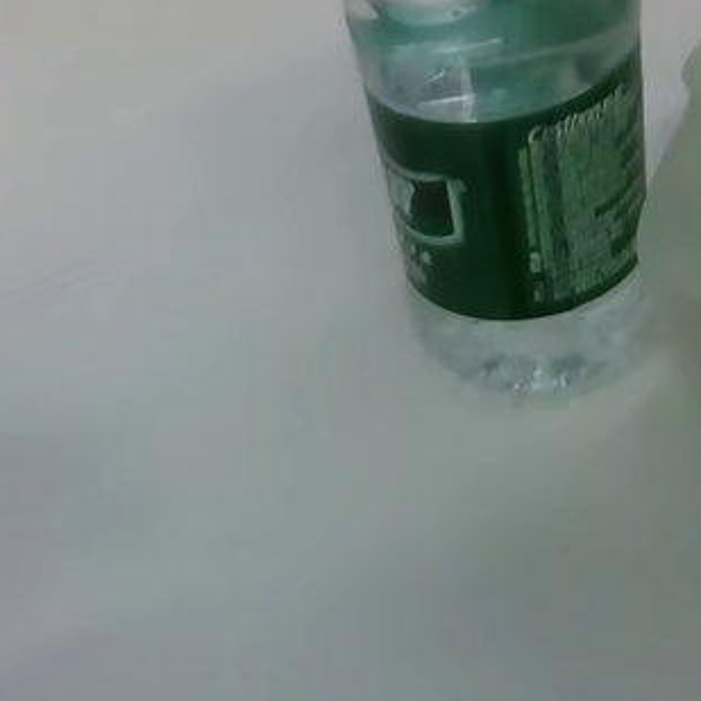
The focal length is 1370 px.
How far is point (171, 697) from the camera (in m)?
0.285
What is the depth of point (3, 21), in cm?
51.3
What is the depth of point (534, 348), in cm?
31.6
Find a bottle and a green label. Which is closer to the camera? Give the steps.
Bottle: pixel (493, 17), depth ≈ 25.9 cm
Green label: pixel (520, 212), depth ≈ 28.6 cm
Comparison: 25.9 < 28.6
Answer: bottle
